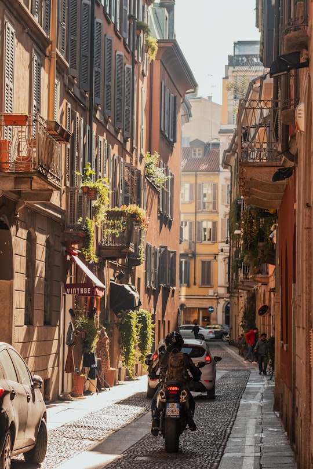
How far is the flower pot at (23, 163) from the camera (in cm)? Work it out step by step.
Endpoints: (23, 155), (23, 172)
True span: about 28.5 cm
Apparent span = 172 - 155 = 17 px
Focal length: about 950 px
Depth = focal length * true span / apparent span = 950 * 28.5 / 17 = 1592.6 cm
